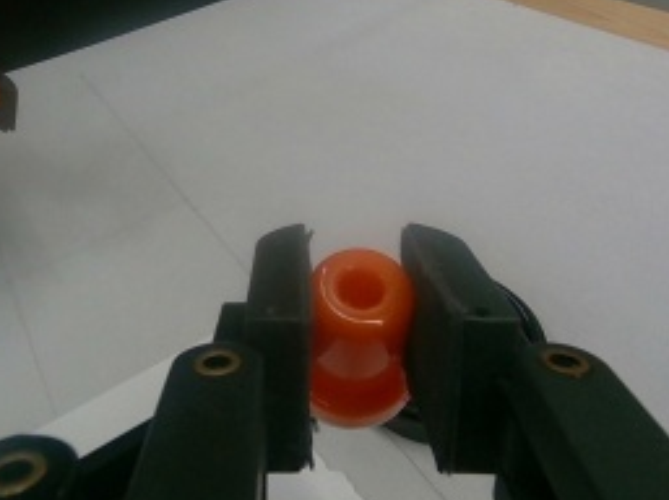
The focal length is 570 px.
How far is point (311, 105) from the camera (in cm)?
34.9
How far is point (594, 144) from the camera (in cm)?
28.8
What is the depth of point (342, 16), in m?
0.441
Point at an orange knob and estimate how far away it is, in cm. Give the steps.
Pixel: (363, 287)
Edges: (359, 426), (364, 251)
Apparent size = √((364 − 359)² + (426 − 251)²) = 175 px
True size ≈ 2.9 cm
Distance = focal length × true size / apparent size = 570 × 2.9 / 175 = 9.4 cm
